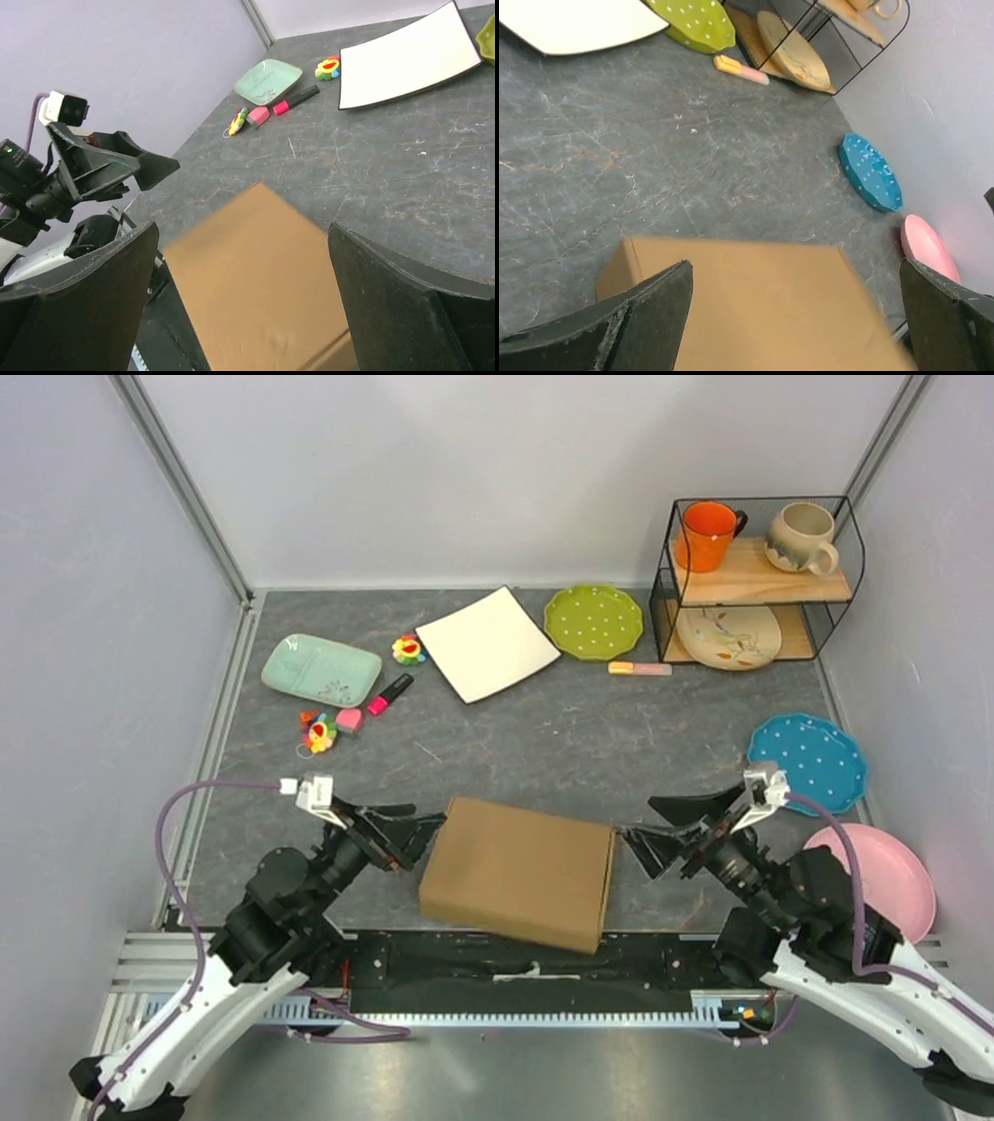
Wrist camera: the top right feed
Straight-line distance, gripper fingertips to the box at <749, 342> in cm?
Roughly 13.7 cm.

